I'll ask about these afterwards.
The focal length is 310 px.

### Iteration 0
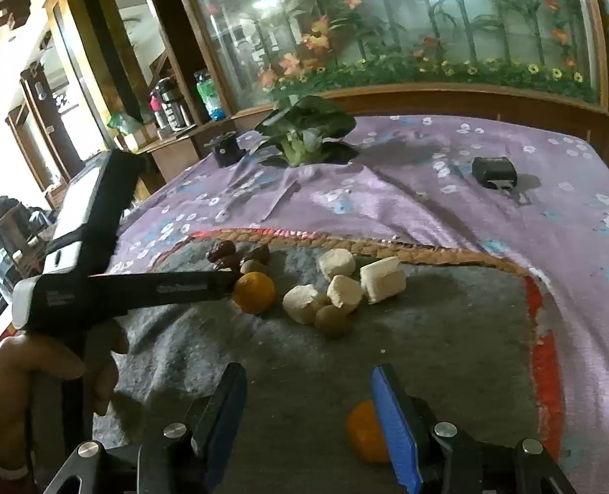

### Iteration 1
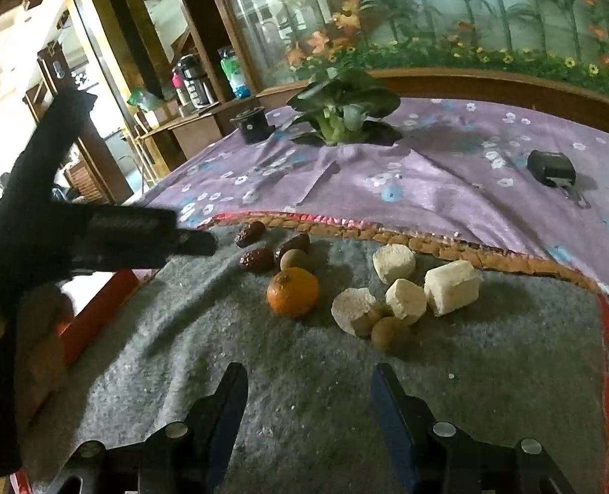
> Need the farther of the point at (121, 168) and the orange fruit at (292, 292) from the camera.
The point at (121, 168).
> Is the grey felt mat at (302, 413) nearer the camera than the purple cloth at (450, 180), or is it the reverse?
The grey felt mat.
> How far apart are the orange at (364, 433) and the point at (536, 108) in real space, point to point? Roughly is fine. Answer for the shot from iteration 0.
1356 mm.
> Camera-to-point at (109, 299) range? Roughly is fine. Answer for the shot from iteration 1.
261 mm.
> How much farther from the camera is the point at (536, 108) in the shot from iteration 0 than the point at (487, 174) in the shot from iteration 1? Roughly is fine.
588 mm.
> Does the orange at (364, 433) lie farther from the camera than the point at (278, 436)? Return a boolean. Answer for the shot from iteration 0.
False
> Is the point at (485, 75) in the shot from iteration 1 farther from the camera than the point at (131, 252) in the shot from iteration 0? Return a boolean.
True
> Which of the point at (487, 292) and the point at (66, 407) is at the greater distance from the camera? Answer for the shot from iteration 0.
The point at (487, 292).
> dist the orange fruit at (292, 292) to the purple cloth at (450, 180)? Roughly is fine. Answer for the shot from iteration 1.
180 mm.
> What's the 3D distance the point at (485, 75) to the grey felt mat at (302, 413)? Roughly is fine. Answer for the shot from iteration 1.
1265 mm.
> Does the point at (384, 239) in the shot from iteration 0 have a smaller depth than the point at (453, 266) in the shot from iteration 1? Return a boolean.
False
